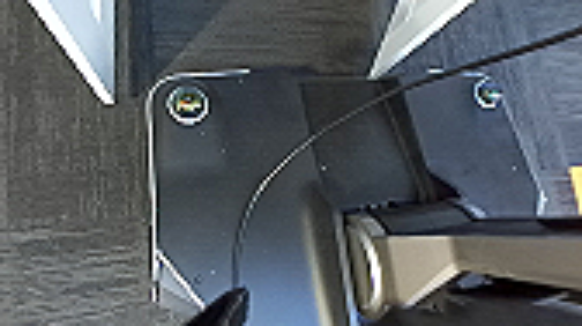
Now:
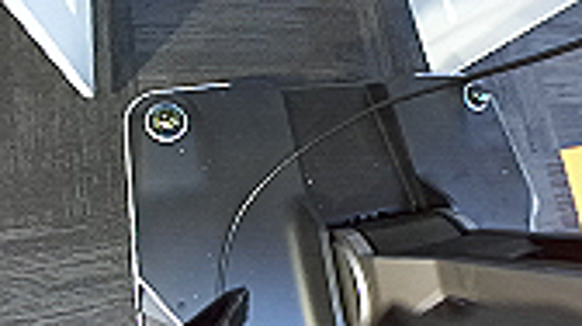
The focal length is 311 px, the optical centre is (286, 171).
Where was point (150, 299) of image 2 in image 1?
[168, 271]
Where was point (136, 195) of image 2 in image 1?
[157, 172]
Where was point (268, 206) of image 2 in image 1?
[283, 189]
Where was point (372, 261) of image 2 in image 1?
[386, 241]
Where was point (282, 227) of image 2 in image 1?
[296, 210]
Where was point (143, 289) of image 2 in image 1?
[161, 262]
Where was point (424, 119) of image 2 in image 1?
[435, 114]
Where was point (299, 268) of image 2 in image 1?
[312, 250]
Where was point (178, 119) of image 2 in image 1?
[199, 102]
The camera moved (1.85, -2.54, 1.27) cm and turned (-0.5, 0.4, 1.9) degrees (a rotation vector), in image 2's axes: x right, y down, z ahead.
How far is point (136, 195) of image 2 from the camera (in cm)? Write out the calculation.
In image 1: (157, 172)
Lens distortion: small
Corrected for the turn = (157, 172) rotated by (0.5, -0.4, -1.9) degrees = (155, 174)
Shift in y = 174 - 195 = -21 px
Pixels from centre = 174 - 171 = 3 px
Depth = (focal length * move down - pixels from centre * move ahead) / shift = (311 * (-2.54) - 3 * 1.27) / (-21) = (-789.94 - 3.81) / (-21) = -793.75 / (-21) = 37.8 cm
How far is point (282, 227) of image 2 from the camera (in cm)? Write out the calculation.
In image 1: (296, 210)
Lens distortion: small
Corrected for the turn = (296, 210) rotated by (0.5, -0.4, -1.9) degrees = (295, 207)
Shift in y = 207 - 227 = -20 px
Pixels from centre = 207 - 171 = 36 px
Depth = (focal length * move down - pixels from centre * move ahead) / shift = (311 * (-2.54) - 36 * 1.27) / (-20) = (-789.94 - 45.72) / (-20) = -835.66 / (-20) = 41.8 cm
